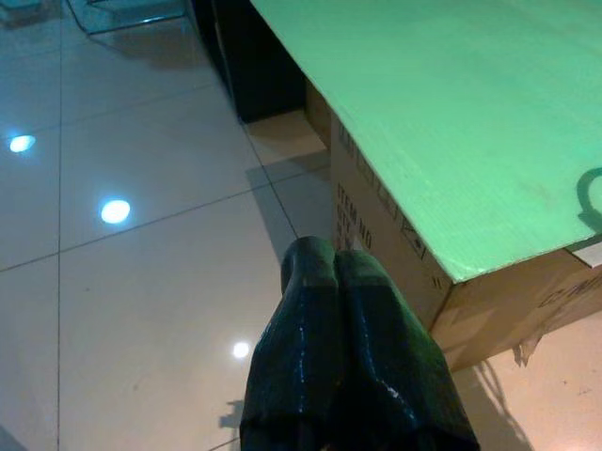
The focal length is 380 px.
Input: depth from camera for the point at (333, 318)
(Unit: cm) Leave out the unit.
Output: 6.6
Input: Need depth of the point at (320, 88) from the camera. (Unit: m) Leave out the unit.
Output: 0.319
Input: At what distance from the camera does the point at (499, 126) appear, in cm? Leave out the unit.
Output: 27.9
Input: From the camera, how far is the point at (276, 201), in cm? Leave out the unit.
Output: 98.9
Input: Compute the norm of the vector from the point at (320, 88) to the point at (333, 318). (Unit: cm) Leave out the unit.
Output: 28.5
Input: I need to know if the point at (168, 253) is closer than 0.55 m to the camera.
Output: no
